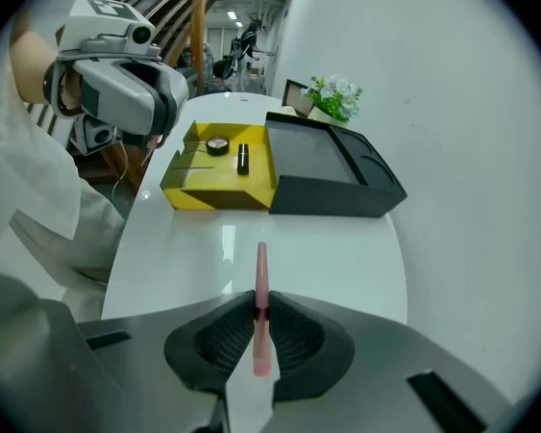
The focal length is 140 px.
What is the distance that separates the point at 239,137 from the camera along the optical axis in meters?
0.302

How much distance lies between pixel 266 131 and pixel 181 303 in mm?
322

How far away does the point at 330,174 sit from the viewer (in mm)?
216

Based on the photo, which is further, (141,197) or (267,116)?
(267,116)

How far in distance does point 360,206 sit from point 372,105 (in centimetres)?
37.6

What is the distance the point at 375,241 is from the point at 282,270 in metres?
0.196

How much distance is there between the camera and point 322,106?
345mm

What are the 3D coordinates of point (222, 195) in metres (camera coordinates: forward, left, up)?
(0.190, 0.065, 0.028)

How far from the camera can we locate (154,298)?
0.444 ft

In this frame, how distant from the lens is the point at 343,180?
215 millimetres

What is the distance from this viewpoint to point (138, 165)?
88.0cm

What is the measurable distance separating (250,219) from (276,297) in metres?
0.138

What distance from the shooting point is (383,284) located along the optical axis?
0.203 metres

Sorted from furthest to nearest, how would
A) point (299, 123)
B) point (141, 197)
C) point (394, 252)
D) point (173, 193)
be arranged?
point (299, 123) > point (394, 252) > point (141, 197) > point (173, 193)

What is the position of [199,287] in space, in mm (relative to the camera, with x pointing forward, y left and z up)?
(157, 88, -88)

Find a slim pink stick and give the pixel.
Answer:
[260,268]

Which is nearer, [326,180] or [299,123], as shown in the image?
[326,180]

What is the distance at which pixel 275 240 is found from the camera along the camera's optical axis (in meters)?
0.210
